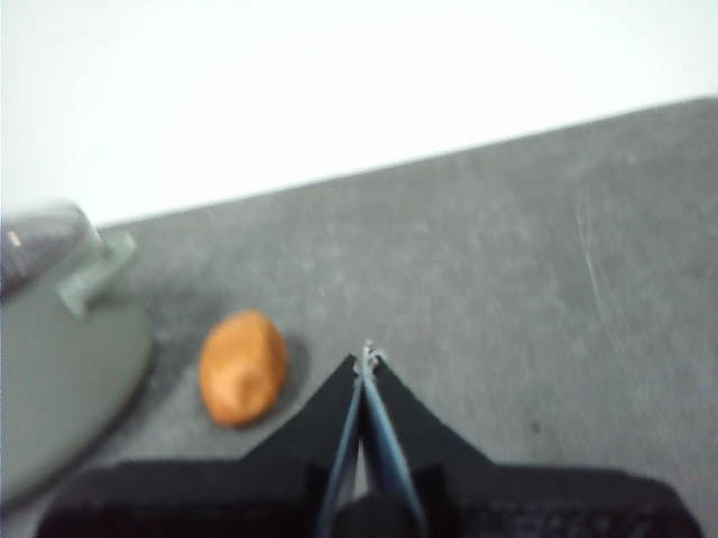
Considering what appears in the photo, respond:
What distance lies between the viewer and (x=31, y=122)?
0.758m

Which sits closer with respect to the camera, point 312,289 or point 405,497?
point 405,497

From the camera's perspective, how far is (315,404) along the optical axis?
100 millimetres

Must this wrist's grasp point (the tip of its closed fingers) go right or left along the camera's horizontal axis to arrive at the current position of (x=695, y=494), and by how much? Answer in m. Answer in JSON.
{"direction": "right", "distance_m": 0.159}

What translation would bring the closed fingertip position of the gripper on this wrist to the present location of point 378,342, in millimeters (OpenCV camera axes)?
(9, 35, 273)

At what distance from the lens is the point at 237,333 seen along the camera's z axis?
367mm

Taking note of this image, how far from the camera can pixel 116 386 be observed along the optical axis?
0.372 metres

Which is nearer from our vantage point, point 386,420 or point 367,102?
point 386,420

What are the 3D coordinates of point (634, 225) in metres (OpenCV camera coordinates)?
(0.244, -0.038, 0.465)

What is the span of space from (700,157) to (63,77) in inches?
32.54

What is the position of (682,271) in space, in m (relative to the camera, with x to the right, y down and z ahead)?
(0.243, 0.004, 0.393)

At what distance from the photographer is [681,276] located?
0.389 meters

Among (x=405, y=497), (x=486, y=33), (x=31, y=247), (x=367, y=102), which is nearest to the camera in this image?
(x=405, y=497)

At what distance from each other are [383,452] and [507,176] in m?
0.584

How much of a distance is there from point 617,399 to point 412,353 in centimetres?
14.1

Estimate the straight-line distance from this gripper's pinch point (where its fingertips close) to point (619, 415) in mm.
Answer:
226

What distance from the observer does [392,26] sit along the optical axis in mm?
672

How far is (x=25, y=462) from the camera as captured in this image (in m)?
0.322

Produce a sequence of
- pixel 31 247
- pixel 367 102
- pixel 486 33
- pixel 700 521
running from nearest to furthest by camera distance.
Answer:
pixel 700 521 → pixel 31 247 → pixel 486 33 → pixel 367 102

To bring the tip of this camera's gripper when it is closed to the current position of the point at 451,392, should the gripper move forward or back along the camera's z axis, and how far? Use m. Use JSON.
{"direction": "forward", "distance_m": 0.207}

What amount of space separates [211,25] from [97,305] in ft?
1.568

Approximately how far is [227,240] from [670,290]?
0.504m

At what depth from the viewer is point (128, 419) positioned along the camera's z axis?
0.395 metres

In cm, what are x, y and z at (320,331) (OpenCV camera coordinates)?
(-4.2, 5.6, 43.9)

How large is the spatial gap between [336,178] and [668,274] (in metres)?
0.499

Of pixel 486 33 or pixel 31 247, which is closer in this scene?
pixel 31 247

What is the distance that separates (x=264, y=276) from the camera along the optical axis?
556 mm
